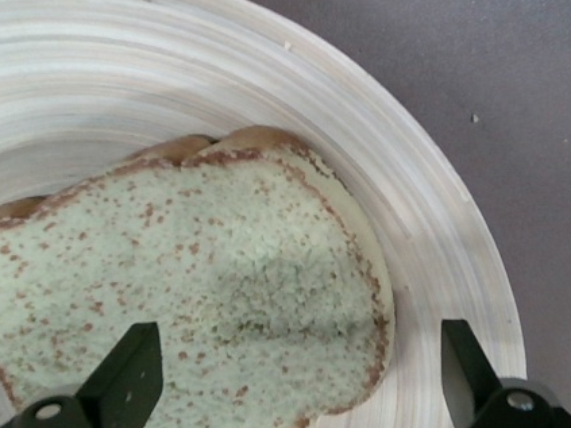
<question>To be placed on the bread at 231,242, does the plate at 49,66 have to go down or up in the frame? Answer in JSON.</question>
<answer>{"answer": "down"}</answer>
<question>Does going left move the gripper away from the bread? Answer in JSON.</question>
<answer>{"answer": false}</answer>
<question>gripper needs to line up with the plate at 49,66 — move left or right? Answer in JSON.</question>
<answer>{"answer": "left"}</answer>
